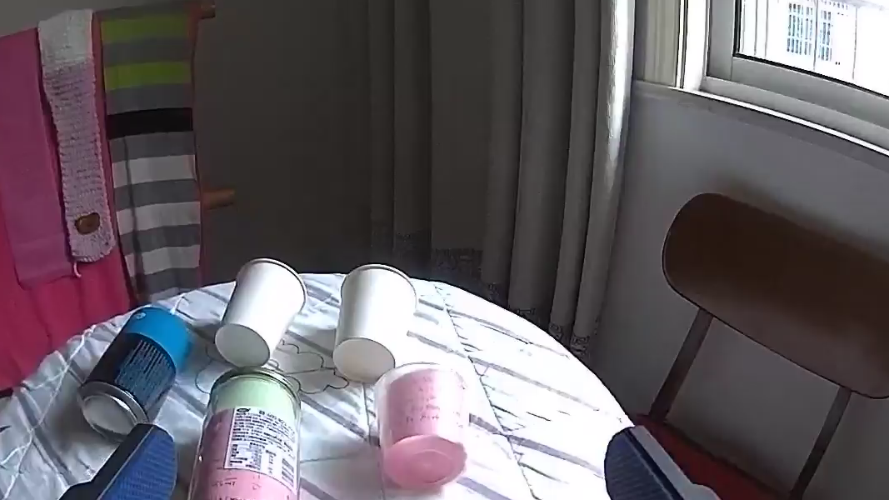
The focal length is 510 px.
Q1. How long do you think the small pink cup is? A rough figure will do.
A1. 8cm.

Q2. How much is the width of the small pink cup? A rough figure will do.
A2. 6cm.

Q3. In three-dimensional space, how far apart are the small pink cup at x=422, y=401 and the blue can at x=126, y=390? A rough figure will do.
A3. 21cm.

